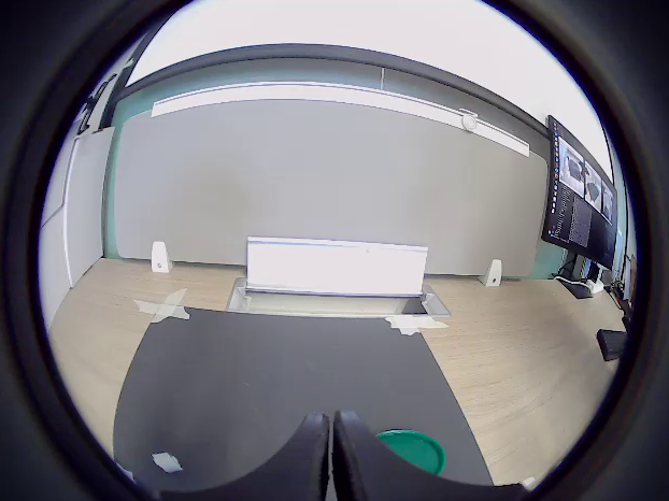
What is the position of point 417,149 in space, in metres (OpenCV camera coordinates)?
(0.139, -0.172, 0.472)

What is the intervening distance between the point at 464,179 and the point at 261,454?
529 millimetres

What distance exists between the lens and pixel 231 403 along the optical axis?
0.251 m

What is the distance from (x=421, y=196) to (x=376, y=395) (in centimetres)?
34.5

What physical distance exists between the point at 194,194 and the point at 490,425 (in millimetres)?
562

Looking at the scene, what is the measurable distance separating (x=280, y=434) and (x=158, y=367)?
169 millimetres

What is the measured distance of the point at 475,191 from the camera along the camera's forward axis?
508 mm

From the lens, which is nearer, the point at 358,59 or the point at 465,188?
the point at 358,59

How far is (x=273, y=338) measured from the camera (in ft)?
1.213

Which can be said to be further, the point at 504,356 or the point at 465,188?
the point at 465,188

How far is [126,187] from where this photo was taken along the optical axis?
0.436m

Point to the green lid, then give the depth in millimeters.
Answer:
[414,449], 208 millimeters

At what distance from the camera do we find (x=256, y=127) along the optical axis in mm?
436

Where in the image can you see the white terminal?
(166, 462)

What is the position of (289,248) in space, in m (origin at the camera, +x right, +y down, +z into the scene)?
(-0.073, -0.003, 0.504)

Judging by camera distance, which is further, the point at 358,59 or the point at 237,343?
the point at 358,59

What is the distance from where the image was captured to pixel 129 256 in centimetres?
49.0

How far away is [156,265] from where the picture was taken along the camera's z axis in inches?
19.32

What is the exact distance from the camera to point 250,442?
207 millimetres
